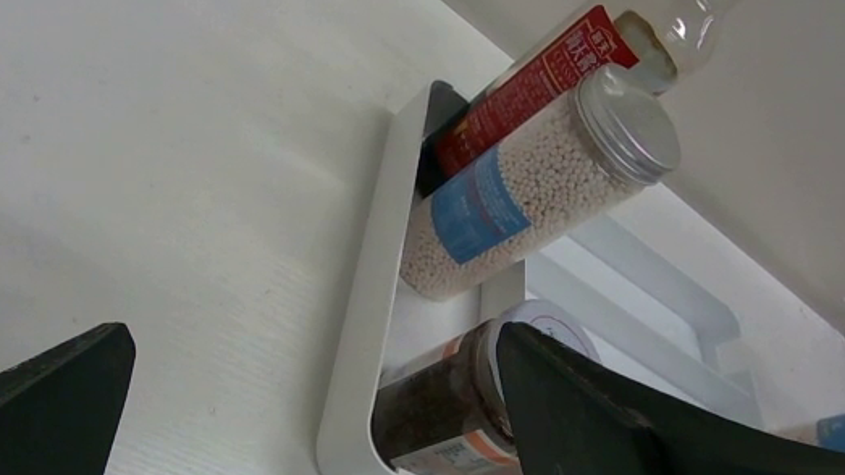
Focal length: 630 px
Does the end effector need a leftward or rightward shift to align with the granule jar near (600, 144)?
[1] left
[2] right
[2] right
What's the distance between the gripper's fingertips and the tall bottle near (655, 20)?
[1] 0.403 m
[2] 0.254 m
[2] 0.254 m
Along the approach vector, what's the offset from the TCP to the granule jar near (600, 144)?
[1] 0.130 m
[2] 0.268 m
[3] 0.031 m
[4] 0.063 m
[1] 0.130 m
